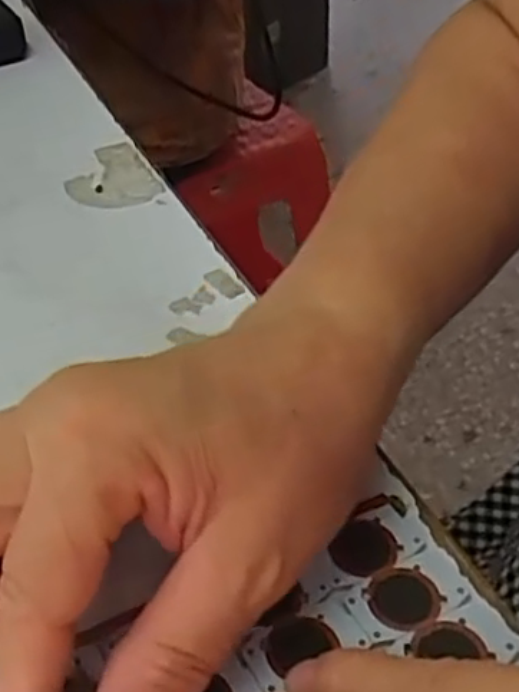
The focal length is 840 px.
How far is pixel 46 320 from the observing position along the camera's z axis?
0.314 metres

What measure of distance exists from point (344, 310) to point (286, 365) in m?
0.028

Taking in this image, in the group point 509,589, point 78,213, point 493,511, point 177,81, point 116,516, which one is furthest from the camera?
point 177,81

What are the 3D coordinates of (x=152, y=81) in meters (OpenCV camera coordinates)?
(-0.111, -0.270, 0.862)

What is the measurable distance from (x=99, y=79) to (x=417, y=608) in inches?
28.64

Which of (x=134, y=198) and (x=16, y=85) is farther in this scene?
(x=16, y=85)

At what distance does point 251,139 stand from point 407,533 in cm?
88.5

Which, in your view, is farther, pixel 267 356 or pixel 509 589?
pixel 509 589

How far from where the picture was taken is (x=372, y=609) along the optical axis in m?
0.217

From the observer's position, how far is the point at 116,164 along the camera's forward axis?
403mm

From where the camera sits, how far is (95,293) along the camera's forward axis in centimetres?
32.6

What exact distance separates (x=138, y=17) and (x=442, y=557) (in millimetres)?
705

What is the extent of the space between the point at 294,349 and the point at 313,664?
0.075m

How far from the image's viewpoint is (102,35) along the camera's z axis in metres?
0.802

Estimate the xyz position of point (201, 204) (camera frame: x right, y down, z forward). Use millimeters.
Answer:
(-72, -169, 1013)

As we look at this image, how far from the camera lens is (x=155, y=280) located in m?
0.332

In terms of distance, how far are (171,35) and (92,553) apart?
76.0 cm

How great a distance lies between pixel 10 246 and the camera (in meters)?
0.353

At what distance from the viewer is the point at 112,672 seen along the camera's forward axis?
180mm

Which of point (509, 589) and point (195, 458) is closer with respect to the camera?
point (195, 458)

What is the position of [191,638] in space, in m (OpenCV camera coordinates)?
(-0.015, 0.065, 0.183)

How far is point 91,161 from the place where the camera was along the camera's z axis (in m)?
0.403

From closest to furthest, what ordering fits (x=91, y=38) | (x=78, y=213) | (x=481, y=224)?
(x=481, y=224) < (x=78, y=213) < (x=91, y=38)
